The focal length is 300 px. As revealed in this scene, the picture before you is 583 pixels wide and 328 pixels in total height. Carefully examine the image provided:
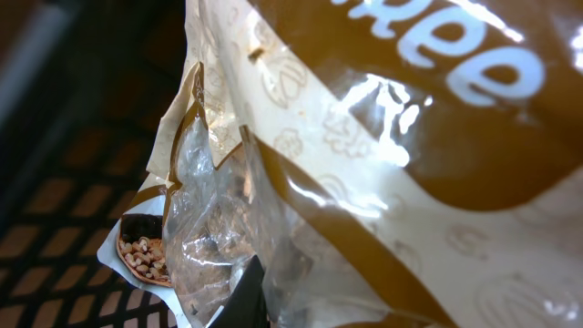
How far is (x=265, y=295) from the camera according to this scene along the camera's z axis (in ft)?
0.216

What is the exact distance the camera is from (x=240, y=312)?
6.0 centimetres
